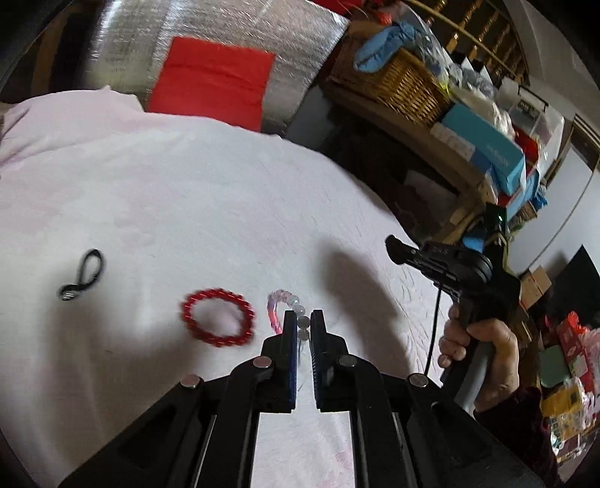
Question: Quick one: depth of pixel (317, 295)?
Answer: Maybe 27.1 cm.

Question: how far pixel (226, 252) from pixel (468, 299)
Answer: Approximately 26.9 cm.

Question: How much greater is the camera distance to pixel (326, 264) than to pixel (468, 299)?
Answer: Pixel (326, 264) is 12.7 cm farther back.

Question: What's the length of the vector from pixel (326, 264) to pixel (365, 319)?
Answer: It comes to 9.1 cm.

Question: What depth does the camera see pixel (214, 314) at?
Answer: It's about 19.5 cm away.

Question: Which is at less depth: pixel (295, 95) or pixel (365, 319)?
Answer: It looks like pixel (365, 319) is nearer.

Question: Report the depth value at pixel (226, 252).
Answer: 25.0 cm.

